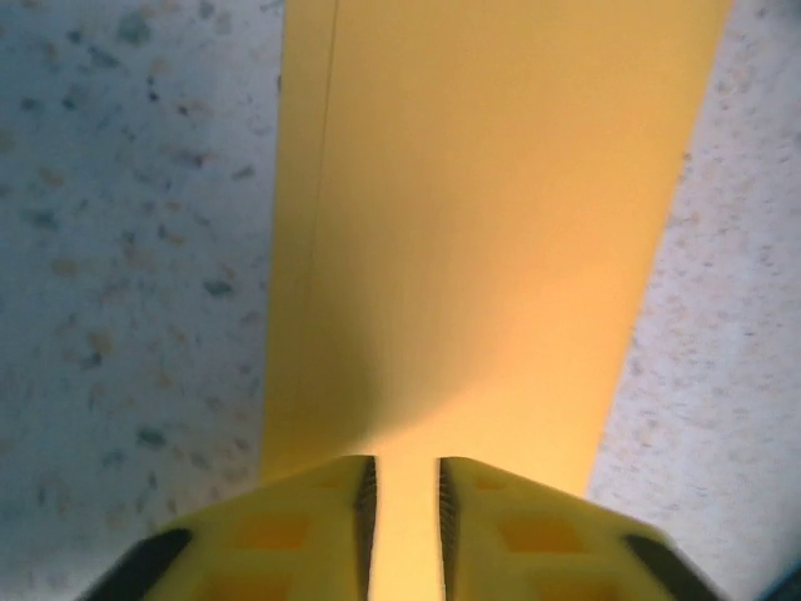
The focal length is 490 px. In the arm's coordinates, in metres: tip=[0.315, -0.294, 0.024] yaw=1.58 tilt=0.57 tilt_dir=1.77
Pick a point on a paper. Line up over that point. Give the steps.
Paper: at (488, 226)
Going straight down, the gripper lands at: (378, 446)
Offset right in the image: about 0.025 m
Offset up in the image: about 0.044 m
Image right, in the arm's axes = (cos(yaw), sin(yaw)) = (cos(1.58), sin(1.58)) = (-0.009, 1.000)
Image up, in the arm's axes = (-sin(yaw), cos(yaw)) = (-1.000, -0.009)
Move = offset right * image right + offset up * image up = 0.025 * (-0.009, 1.000) + 0.044 * (-1.000, -0.009) = (-0.044, 0.025) m
Target = tip + move = (0.315, -0.294) + (-0.044, 0.025) = (0.271, -0.269) m
Distance to move = sqrt((-0.044)^2 + 0.025^2) = 0.051 m
Lined up before moving (within 0.02 m)? 0.051 >= 0.02, so no
